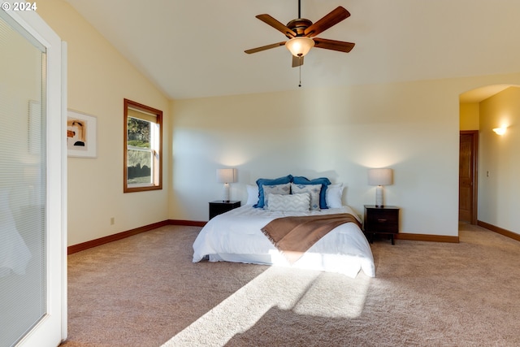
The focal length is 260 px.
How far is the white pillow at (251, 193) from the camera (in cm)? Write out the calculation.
Edge pixels: (252, 184), (252, 205)
Real size ≈ 37.2 cm
Size in the image = 205 − 184 = 21 px
Distance = focal length × real size / size in the image = 260 × 37.2 / 21 = 460.6 cm
